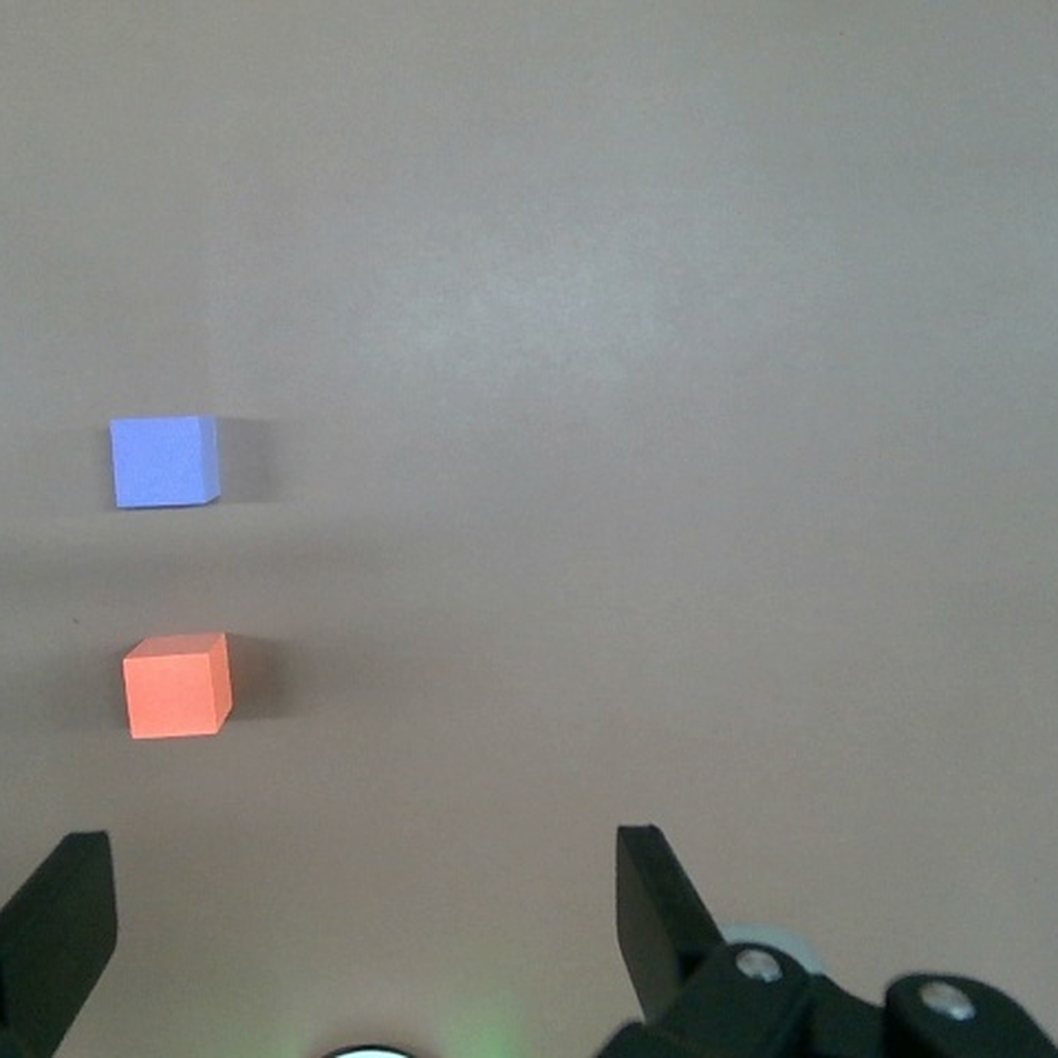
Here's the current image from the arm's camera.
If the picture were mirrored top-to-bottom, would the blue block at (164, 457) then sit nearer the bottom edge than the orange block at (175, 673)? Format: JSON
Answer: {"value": "yes"}
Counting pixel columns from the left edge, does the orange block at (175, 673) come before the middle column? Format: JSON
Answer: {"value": "yes"}
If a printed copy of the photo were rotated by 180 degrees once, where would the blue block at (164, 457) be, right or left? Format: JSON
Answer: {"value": "right"}
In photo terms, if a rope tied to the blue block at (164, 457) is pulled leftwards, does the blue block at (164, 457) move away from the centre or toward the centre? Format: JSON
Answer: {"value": "away from the centre"}
